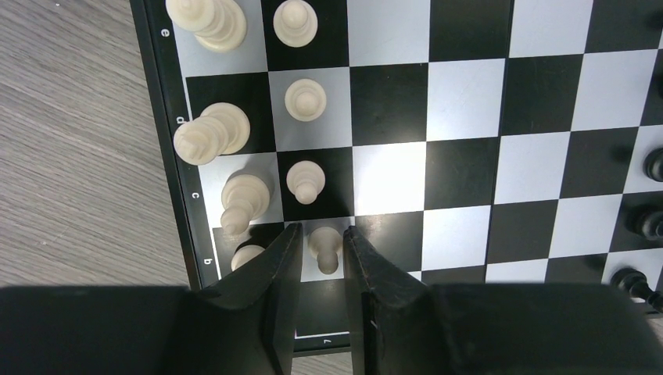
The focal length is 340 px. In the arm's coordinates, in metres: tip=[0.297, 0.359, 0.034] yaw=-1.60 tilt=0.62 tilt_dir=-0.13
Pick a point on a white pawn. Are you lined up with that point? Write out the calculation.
White pawn: pixel (295, 19)
Where the gripper would land if it went straight down: (320, 232)
Gap right in the picture ≈ -0.009 m
Gap up in the picture ≈ 0.084 m
Picture right, in the arm's axes = (cos(yaw), sin(yaw)) = (cos(-1.60), sin(-1.60)) = (-0.029, -1.000)
Picture up, in the arm's axes = (-sin(yaw), cos(yaw)) = (1.000, -0.029)
Move = gap right × picture right + gap up × picture up = -0.009 × (-0.029, -1.000) + 0.084 × (1.000, -0.029) = (0.084, 0.007) m
New position = tip + move = (0.297, 0.359) + (0.084, 0.007) = (0.381, 0.366) m
Length of the move = √(0.084² + 0.007²) = 0.084 m
Lined up (within 0.02 m)? 0.084 ≥ 0.02, so no
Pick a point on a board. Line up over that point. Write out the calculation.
Board: pixel (482, 137)
Where the gripper would land if it went straight down: (320, 232)
Gap right in the picture ≈ 0.069 m
Gap up in the picture ≈ 0.041 m
Picture right, in the arm's axes = (cos(yaw), sin(yaw)) = (cos(-1.60), sin(-1.60)) = (-0.029, -1.000)
Picture up, in the arm's axes = (-sin(yaw), cos(yaw)) = (1.000, -0.029)
Move = gap right × picture right + gap up × picture up = 0.069 × (-0.029, -1.000) + 0.041 × (1.000, -0.029) = (0.039, -0.070) m
New position = tip + move = (0.297, 0.359) + (0.039, -0.070) = (0.336, 0.289) m
Length of the move = √(0.039² + (-0.070)²) = 0.080 m
Lined up before the move (within 0.02 m)? 0.080 ≥ 0.02, so no
